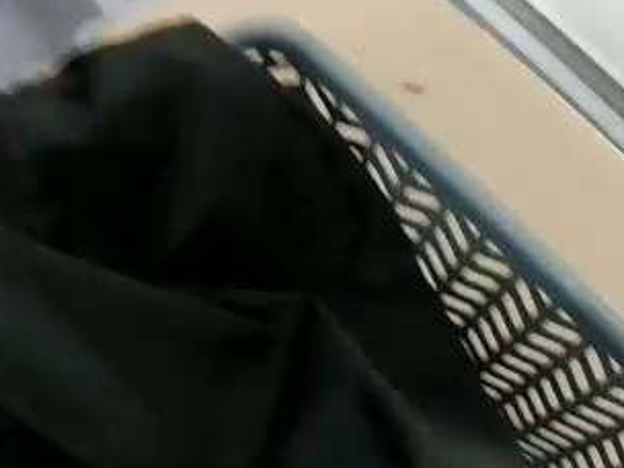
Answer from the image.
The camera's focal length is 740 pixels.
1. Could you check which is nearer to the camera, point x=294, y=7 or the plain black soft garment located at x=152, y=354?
plain black soft garment located at x=152, y=354
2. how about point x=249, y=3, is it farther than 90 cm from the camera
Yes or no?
no
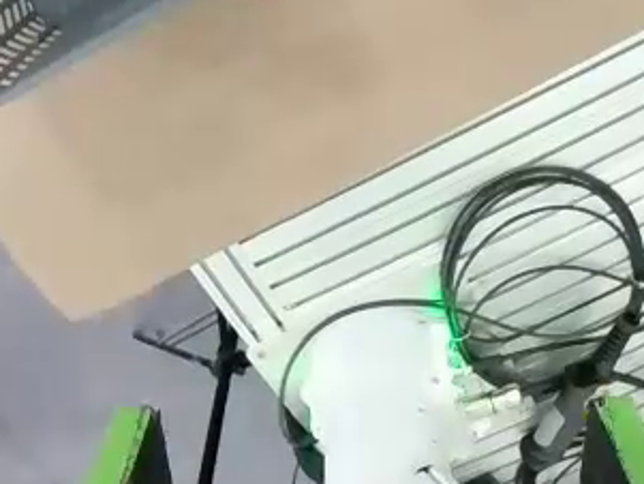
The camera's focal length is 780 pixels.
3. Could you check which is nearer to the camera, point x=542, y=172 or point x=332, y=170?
point x=332, y=170
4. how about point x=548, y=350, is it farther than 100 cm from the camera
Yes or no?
no
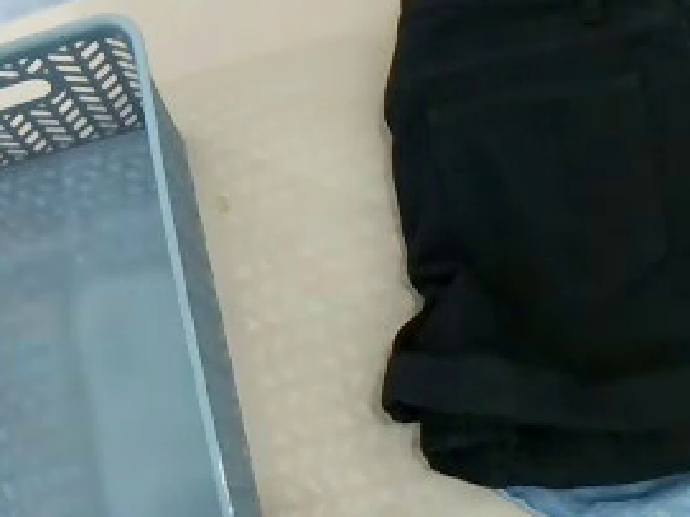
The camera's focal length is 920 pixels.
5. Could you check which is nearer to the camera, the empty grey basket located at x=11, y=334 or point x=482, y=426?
point x=482, y=426
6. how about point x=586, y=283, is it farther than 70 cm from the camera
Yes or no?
no
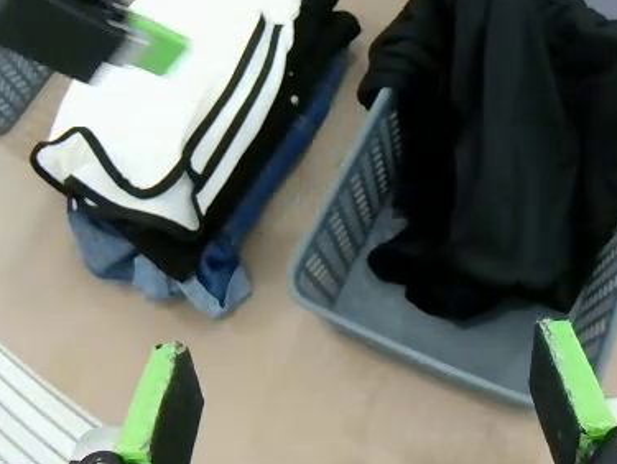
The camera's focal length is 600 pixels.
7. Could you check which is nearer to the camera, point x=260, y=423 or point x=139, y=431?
point x=139, y=431
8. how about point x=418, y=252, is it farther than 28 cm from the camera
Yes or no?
yes
